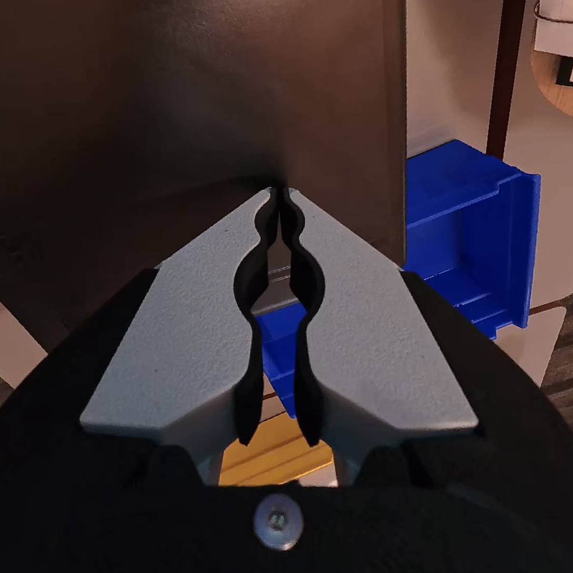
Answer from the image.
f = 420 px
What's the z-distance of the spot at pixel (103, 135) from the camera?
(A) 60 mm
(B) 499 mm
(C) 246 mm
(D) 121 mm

(D)

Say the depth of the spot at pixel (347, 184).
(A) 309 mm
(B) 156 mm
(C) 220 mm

(B)

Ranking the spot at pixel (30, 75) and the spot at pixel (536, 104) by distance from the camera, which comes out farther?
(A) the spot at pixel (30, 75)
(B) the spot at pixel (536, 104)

(B)

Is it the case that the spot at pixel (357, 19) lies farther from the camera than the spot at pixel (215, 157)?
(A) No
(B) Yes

(A)

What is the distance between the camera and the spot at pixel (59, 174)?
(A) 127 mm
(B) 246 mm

(A)

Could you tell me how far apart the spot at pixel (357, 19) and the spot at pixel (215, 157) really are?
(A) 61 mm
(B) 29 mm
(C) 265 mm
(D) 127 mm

(A)

